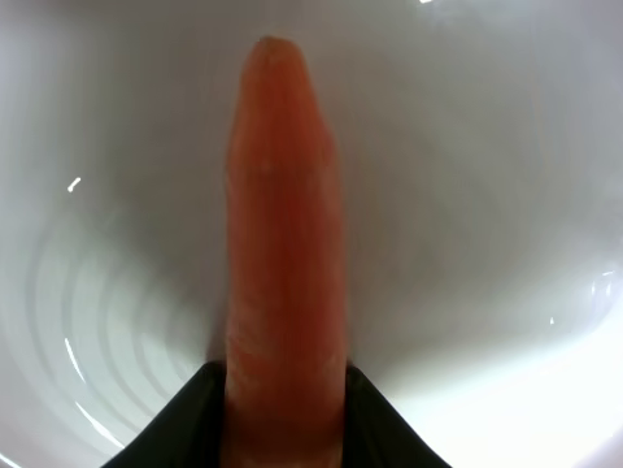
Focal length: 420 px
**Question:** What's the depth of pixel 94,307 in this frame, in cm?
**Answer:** 8.2 cm

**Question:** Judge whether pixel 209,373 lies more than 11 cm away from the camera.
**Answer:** no

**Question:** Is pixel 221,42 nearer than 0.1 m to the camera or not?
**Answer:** yes

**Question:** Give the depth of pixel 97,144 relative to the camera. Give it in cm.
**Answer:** 6.8 cm

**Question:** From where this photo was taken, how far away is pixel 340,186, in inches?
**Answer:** 3.0 in

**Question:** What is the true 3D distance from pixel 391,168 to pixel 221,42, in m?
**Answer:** 0.035 m

